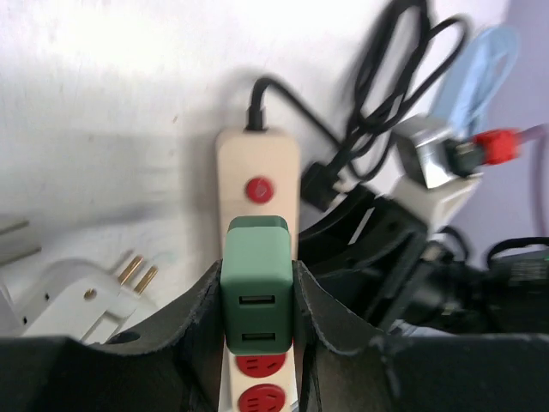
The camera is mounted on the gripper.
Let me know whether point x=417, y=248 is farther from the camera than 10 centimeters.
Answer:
Yes.
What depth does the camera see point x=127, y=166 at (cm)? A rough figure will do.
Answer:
17 centimeters.
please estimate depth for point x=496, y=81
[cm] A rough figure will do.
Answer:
44 centimeters.
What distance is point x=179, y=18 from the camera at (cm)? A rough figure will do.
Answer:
17 centimeters.
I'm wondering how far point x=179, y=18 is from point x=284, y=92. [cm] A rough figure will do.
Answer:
8 centimeters.
